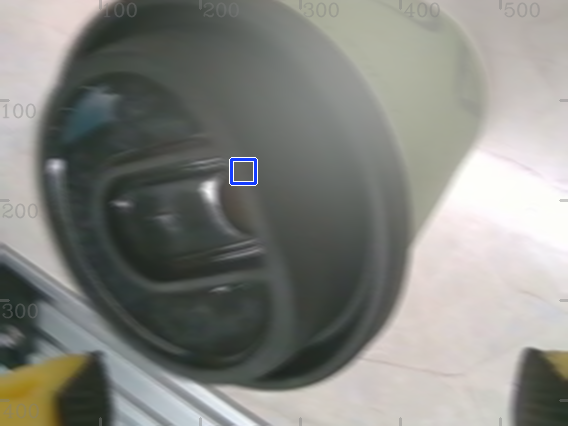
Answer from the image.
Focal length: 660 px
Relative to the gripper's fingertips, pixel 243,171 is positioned 11 mm to the left, 23 mm up and 21 mm forward.
